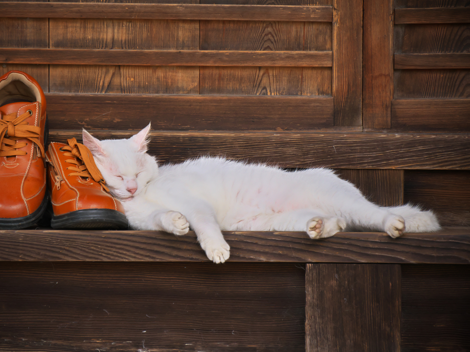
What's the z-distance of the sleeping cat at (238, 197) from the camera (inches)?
Somewhere near 24.7 inches.
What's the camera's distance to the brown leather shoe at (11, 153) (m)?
The camera is 0.558 metres from the brown leather shoe at (11, 153).
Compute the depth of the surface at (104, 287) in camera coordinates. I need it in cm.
It's about 55.9 centimetres away.
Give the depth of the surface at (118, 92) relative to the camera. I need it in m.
Estimated at 0.759 metres.
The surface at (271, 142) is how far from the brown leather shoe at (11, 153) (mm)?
Straight line: 440 millimetres.
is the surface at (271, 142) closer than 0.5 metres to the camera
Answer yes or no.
no
